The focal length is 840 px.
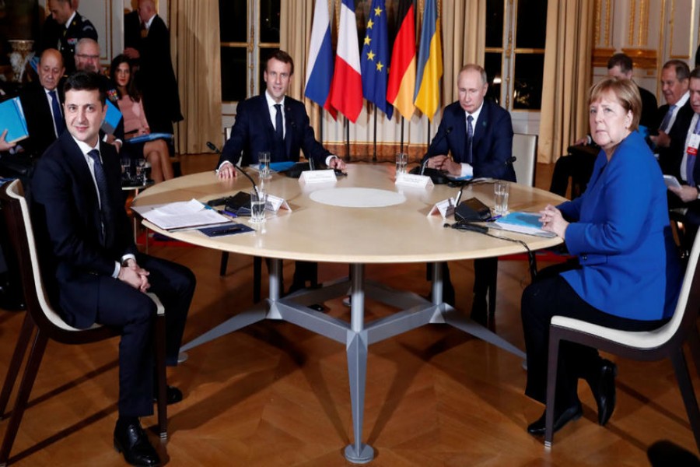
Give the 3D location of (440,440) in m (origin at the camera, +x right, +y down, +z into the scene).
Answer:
(0.31, 0.71, 2.86)

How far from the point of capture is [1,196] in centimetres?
264

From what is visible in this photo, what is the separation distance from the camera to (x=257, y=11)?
30.3 ft

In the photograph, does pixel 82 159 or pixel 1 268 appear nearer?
pixel 82 159

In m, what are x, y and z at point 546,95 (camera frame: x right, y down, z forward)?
(2.09, -1.47, 8.89)

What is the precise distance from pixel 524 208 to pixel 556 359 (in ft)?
2.65

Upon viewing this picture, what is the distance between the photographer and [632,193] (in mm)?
2652

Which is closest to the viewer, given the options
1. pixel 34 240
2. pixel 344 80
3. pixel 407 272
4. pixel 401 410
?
pixel 34 240

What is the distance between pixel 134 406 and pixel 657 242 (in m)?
1.77

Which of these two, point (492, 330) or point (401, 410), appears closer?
point (401, 410)

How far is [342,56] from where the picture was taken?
8.55 meters

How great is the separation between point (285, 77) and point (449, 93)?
4887 millimetres

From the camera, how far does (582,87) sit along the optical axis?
8844 millimetres

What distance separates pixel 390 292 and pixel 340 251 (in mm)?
1155

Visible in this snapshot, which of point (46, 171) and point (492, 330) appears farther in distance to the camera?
point (492, 330)

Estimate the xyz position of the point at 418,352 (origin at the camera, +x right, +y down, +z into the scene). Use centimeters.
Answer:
(30, 52, 367)

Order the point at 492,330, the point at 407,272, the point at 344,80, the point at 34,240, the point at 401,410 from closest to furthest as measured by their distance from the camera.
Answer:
the point at 34,240 < the point at 401,410 < the point at 492,330 < the point at 407,272 < the point at 344,80

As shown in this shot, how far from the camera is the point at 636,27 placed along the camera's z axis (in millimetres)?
8570

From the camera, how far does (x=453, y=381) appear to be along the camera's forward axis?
11.0ft

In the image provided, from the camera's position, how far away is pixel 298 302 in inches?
146

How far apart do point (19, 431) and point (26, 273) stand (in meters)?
0.66

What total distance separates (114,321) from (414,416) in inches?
44.5

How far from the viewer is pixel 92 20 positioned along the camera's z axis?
8398 millimetres
